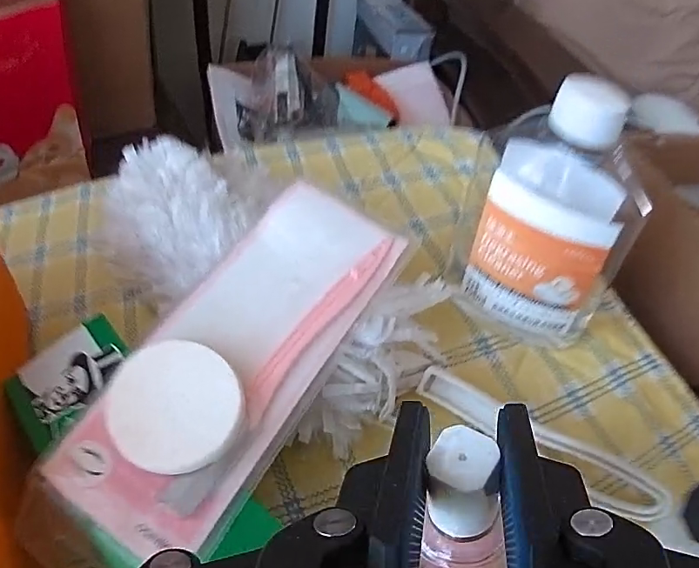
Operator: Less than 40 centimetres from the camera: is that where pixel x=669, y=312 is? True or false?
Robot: True.
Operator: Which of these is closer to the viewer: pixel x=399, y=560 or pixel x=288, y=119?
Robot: Pixel x=399, y=560.
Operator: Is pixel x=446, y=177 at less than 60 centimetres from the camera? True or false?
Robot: True.
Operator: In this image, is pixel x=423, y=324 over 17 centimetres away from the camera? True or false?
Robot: True.
